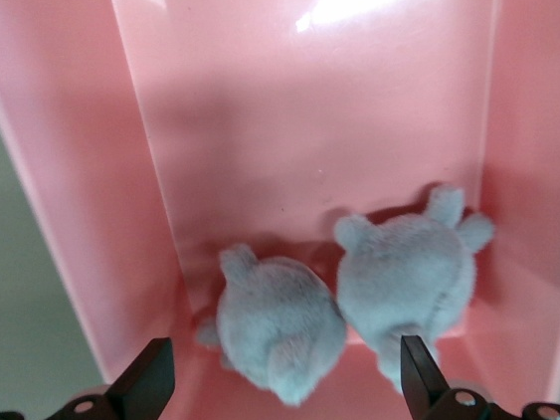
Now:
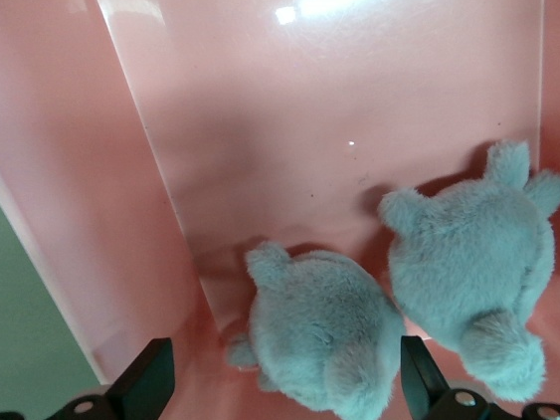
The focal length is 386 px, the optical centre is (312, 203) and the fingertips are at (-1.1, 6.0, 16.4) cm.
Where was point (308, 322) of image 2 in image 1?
[262, 315]
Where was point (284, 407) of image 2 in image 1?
[239, 384]
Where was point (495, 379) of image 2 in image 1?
[395, 377]
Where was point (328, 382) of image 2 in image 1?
[270, 365]
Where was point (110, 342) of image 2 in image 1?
[103, 314]
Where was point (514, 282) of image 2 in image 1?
[428, 303]
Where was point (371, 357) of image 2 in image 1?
[306, 349]
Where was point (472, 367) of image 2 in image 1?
[382, 365]
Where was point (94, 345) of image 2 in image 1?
[90, 315]
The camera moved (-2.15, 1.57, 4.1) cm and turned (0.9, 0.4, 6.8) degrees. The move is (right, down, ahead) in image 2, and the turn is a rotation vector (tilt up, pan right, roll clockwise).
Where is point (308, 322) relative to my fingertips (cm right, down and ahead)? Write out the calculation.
In image 1: (262, 315)
Lens distortion: small
Without the rotation = (262, 315) rotated by (-0.9, -0.4, -6.8) degrees = (273, 327)
Disparity in x = 273 − 308 = -35 px
Pixels from centre = 273 − 312 = -39 px
Depth = (focal length × move right − pixels from centre × move ahead) / disparity = (386 × (-2.15) − (-39) × 4.1) / (-35) = (-829.9 − (-159.9)) / (-35) = -670 / (-35) = 19.1 cm
Right of the camera = (x − centre x) × depth / focal length = (308 − 312) × 19.1 / 386 = -0.2 cm
Down from the camera = (y − centre y) × depth / focal length = (322 − 203) × 19.1 / 386 = 5.9 cm
Offset = (right, down, depth) − fingertips = (-0.2, 5.9, 19.1) − (-1.1, 6.0, 16.4) = (0.9, -0.1, 2.7) cm
Would closing now pinch that exact spot? no
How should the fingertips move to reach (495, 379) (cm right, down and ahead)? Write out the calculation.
In image 1: (395, 377)
Lens distortion: small
Without the rotation = (395, 377) rotated by (-0.9, -0.4, -6.8) degrees = (413, 373)
Disparity in x = 413 − 495 = -82 px
Pixels from centre = 413 − 312 = 101 px
Depth = (focal length × move right − pixels from centre × move ahead) / disparity = (386 × (-2.15) − 101 × 4.1) / (-82) = (-829.9 − 414.1) / (-82) = -1244 / (-82) = 15.2 cm
Right of the camera = (x − centre x) × depth / focal length = (495 − 312) × 15.2 / 386 = 7.2 cm
Down from the camera = (y − centre y) × depth / focal length = (379 − 203) × 15.2 / 386 = 6.9 cm
Offset = (right, down, depth) − fingertips = (7.2, 6.9, 15.2) − (-1.1, 6.0, 16.4) = (8.3, 0.9, -1.2) cm
Would closing now pinch that exact spot? no
